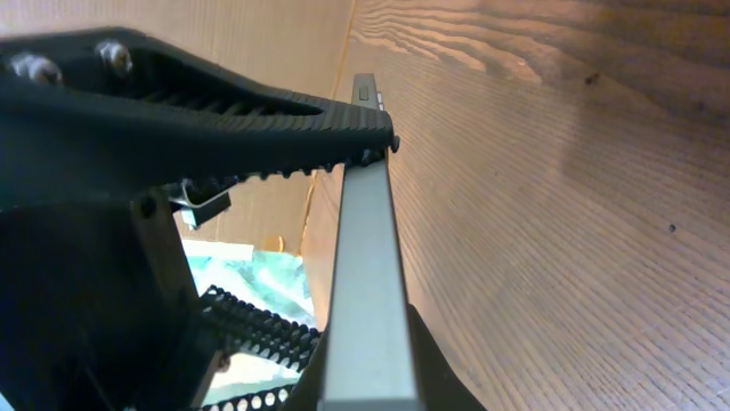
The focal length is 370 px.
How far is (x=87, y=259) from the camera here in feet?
0.324

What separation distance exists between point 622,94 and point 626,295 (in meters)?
0.091

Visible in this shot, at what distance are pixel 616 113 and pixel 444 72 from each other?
0.591 ft

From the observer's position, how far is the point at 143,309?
0.371 ft

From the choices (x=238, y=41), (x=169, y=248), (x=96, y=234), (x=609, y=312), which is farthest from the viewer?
(x=238, y=41)

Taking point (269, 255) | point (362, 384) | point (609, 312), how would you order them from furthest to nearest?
point (269, 255), point (609, 312), point (362, 384)

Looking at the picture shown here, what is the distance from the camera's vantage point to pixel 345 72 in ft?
2.158

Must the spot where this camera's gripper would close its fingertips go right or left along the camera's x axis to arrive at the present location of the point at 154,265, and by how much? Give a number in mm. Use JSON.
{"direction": "left", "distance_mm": 65}

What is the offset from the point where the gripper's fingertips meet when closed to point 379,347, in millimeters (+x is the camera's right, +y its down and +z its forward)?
(3, -12, -35)

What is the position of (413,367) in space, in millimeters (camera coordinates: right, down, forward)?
(8, 25, 57)

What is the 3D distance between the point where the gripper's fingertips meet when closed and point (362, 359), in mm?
38

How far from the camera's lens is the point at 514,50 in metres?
0.243

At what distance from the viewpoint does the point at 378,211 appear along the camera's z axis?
0.286 feet

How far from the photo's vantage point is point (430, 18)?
36.6 centimetres

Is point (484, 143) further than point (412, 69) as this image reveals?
No

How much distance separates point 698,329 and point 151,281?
18.9cm

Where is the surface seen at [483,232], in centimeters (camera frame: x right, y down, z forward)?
(8.3, 2.0, 25.3)

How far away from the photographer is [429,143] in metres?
0.339

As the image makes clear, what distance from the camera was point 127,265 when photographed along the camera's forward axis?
0.108 metres

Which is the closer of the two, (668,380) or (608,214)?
(668,380)

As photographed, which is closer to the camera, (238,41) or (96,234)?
(96,234)

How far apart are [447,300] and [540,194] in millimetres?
115

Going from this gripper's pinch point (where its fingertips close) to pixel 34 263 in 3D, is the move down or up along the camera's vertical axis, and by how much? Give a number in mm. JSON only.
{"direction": "up", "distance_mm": 21}

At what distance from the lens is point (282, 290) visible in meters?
0.896

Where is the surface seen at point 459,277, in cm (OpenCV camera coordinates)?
(7.2, 5.5, 27.3)

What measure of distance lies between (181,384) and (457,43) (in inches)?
12.14
